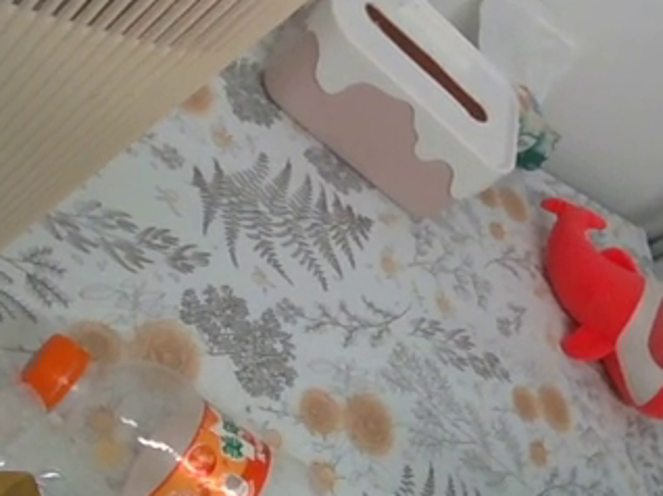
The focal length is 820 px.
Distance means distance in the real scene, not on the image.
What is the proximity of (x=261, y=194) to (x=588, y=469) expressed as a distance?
354mm

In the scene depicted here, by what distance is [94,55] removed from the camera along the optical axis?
0.799 ft

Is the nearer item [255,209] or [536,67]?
[255,209]

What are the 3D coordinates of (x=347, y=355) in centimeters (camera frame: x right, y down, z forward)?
(1.1, 7.0, 54.3)

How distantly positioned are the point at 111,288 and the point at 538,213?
1.593 feet

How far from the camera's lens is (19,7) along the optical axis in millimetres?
216

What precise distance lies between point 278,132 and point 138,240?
164 millimetres

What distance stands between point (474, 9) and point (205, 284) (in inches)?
15.84

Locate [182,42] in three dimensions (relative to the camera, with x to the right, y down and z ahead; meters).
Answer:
(-0.046, -0.063, 0.251)

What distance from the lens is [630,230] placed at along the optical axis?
948 mm

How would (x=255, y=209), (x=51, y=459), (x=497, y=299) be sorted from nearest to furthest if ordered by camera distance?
(x=51, y=459), (x=255, y=209), (x=497, y=299)

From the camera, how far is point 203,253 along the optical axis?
19.69 inches

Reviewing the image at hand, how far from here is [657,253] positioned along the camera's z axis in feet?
3.26

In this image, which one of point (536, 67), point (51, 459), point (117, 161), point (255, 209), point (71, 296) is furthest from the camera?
point (536, 67)

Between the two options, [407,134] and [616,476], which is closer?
[407,134]

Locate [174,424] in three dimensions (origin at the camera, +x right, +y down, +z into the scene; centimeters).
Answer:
(-7.0, 7.9, 37.6)

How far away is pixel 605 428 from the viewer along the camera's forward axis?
71.4cm

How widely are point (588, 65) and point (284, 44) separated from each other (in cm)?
36.9

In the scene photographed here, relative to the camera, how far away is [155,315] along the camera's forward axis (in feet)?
1.50

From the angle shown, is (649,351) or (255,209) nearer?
(255,209)

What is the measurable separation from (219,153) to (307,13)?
11.8 cm

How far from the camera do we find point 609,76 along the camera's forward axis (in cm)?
82.6

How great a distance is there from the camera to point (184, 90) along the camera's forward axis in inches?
11.44
